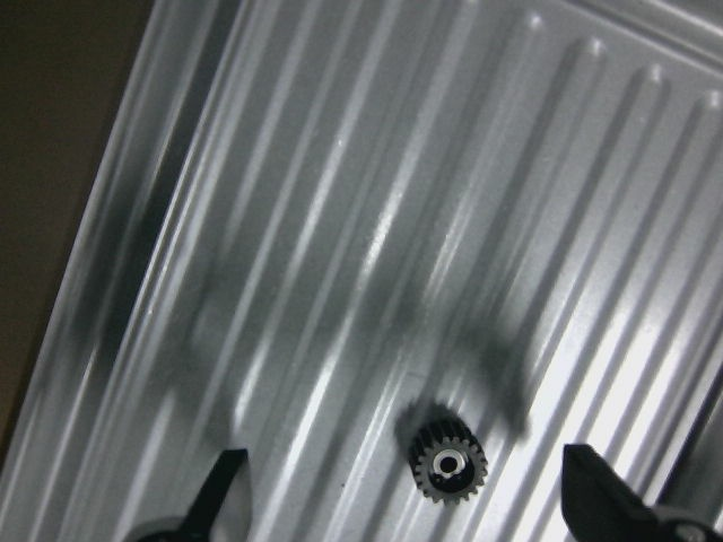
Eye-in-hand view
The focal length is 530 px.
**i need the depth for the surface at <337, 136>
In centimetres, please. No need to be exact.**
15

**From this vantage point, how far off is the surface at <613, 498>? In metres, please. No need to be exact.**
0.12

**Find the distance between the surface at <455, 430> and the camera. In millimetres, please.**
156

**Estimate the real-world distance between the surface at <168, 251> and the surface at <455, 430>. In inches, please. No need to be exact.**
4

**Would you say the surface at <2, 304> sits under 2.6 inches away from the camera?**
Nope.

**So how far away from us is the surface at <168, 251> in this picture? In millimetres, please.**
151

